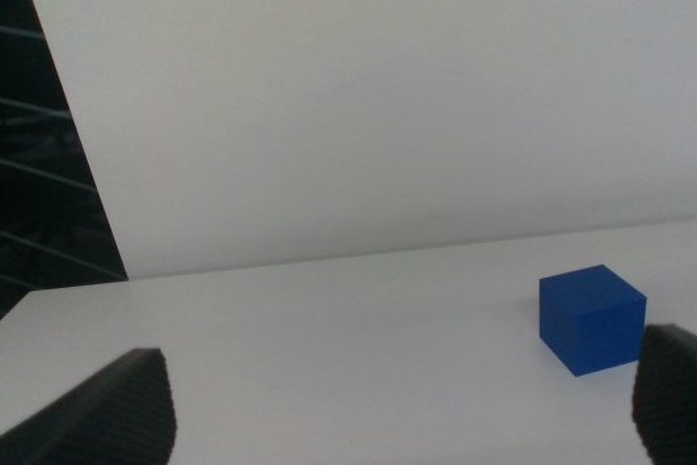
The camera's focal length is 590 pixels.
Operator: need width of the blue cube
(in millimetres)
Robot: Roughly 76 millimeters.
